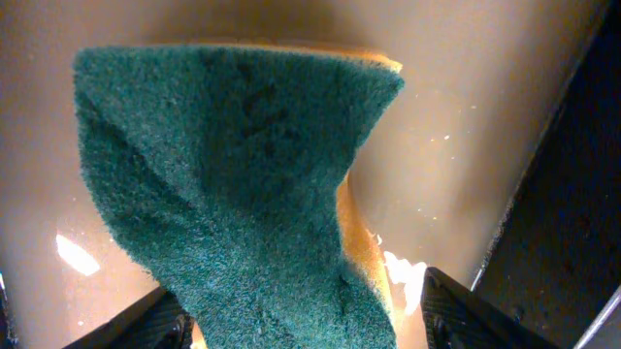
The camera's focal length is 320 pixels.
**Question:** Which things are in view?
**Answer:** A green and orange cloth, a shiny pale surface, a dark area and gripper tips.

**Question:** The point at [355, 189] closer than 30 centimetres to the lens? Reply YES or NO.
**Answer:** YES

**Question:** The point at [233, 174] is how far from the camera in cm?
**Answer:** Around 6.1 centimetres.

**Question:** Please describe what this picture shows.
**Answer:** A dark green, rough-textured cloth with an orange edge or underside lies on a shiny, light-coloured surface, with dark gripper tips visible at the bottom of the view.

**Question:** Is the distance from the camera to the point at [402, 58] smaller than the distance from the camera to the point at [229, 194]? Reply YES or NO.
**Answer:** NO

**Question:** From this vantage point, how far off is the point at [476, 165] in cm?
**Answer:** Around 10.5 centimetres.

